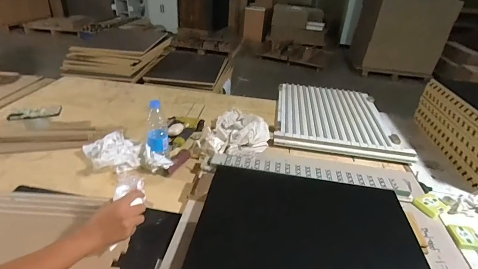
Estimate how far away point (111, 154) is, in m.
0.877
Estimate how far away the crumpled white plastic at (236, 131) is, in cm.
109.1
